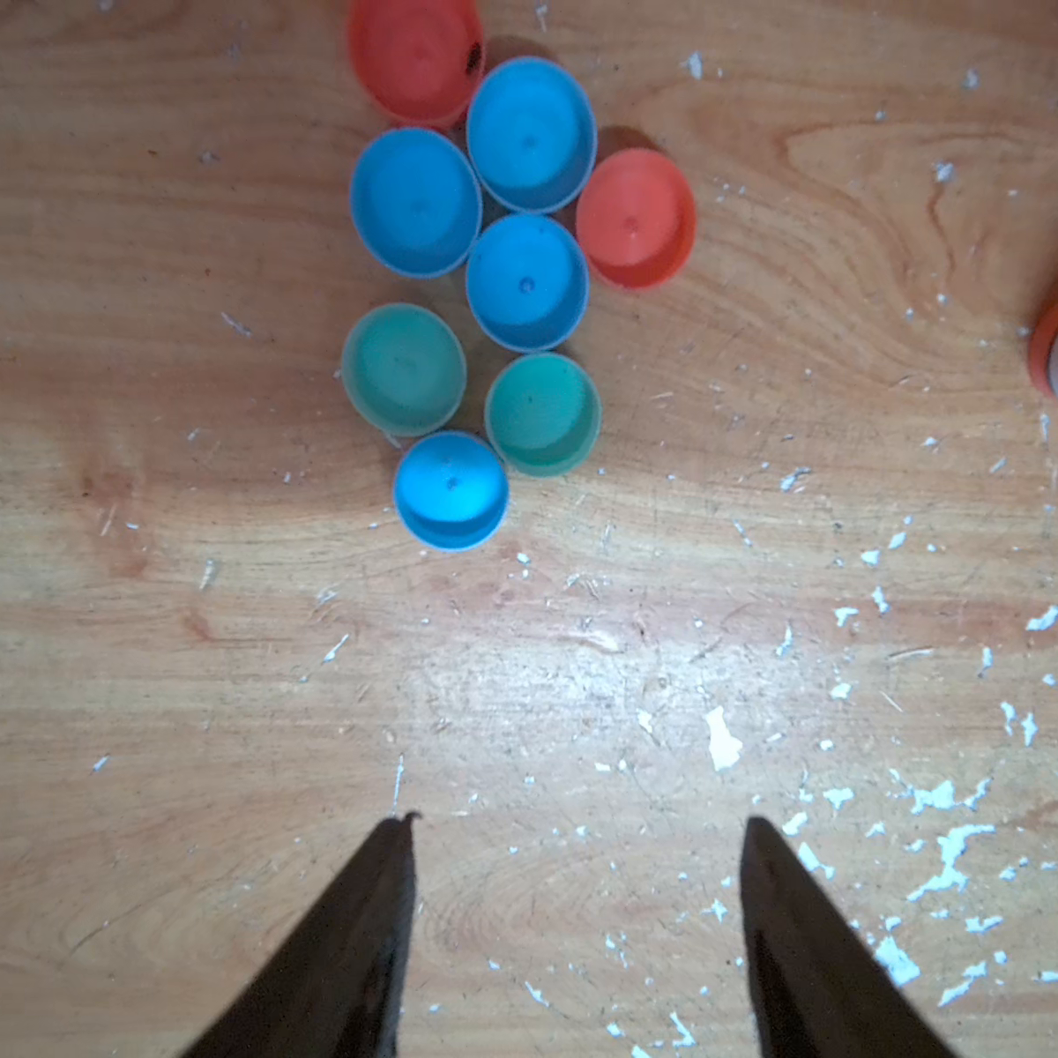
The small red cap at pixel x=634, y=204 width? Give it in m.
0.027

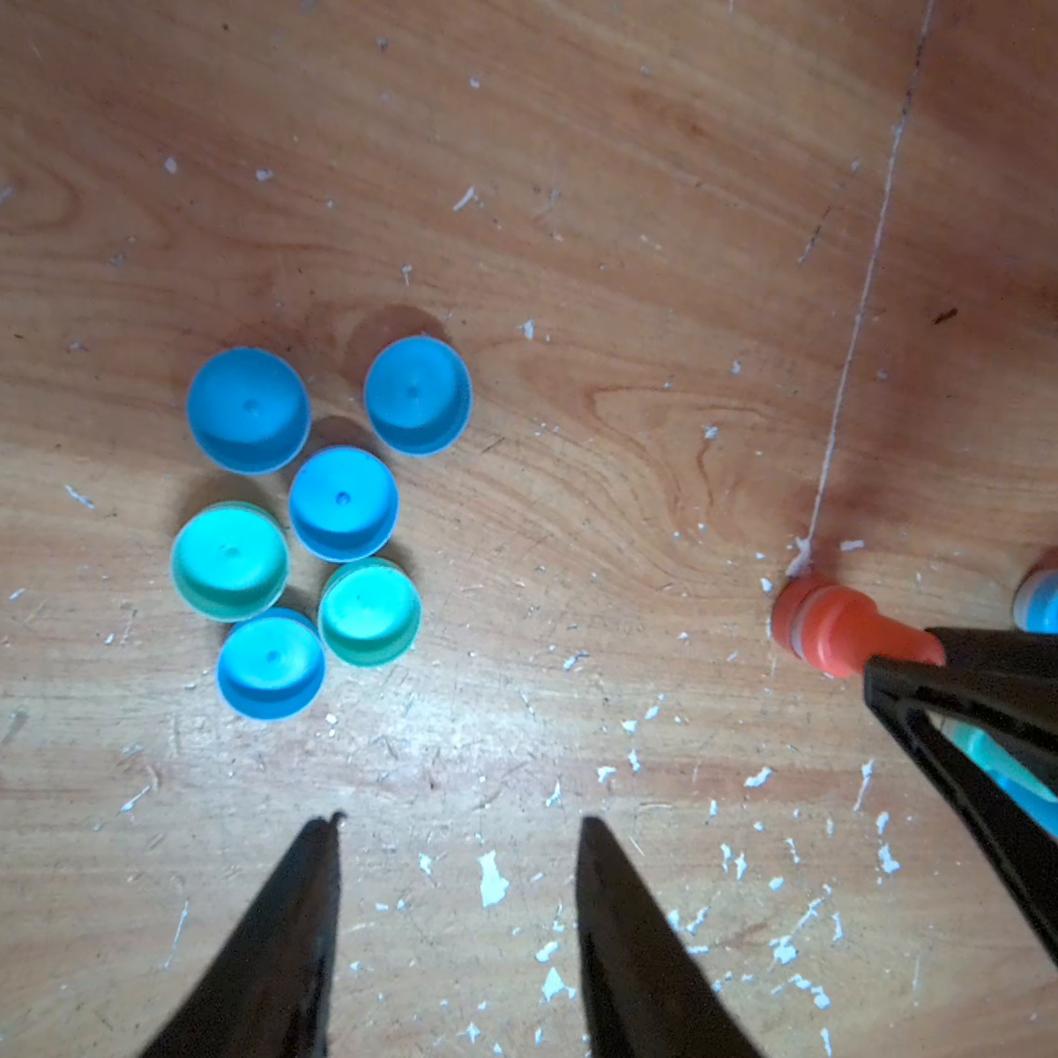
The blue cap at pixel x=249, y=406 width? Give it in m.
0.027

